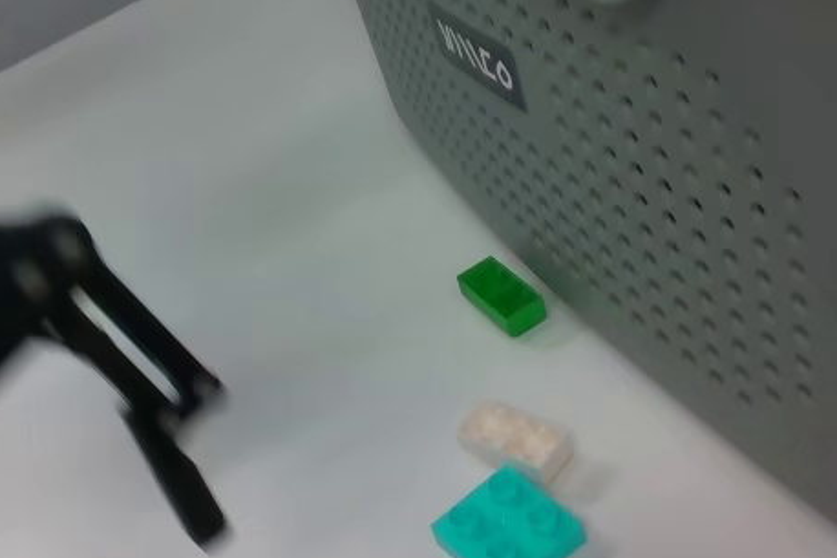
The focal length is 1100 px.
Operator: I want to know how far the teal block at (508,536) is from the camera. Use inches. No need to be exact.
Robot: 13 inches
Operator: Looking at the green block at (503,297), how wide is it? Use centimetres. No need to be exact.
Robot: 2 centimetres
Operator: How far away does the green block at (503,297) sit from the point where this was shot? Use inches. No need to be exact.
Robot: 15 inches
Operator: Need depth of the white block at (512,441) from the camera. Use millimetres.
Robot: 345 millimetres
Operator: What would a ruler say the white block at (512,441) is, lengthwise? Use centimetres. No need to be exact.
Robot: 3 centimetres
